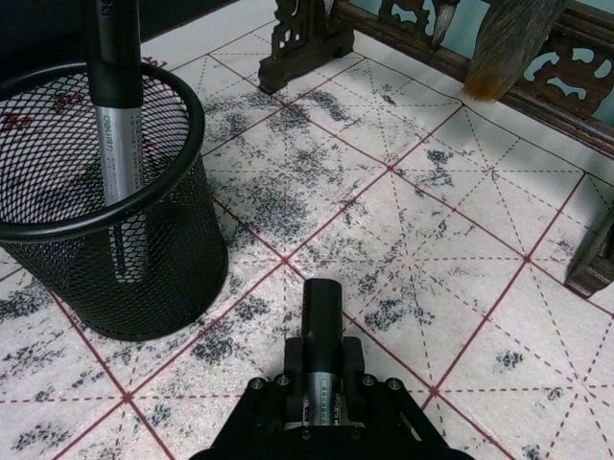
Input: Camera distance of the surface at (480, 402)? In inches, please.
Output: 6.8 inches, roughly.
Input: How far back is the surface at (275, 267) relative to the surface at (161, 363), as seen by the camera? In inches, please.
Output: It's 1.2 inches farther away.
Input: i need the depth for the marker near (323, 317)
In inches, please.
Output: Its depth is about 6.5 inches.
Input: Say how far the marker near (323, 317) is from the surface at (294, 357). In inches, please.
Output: roughly 0.9 inches
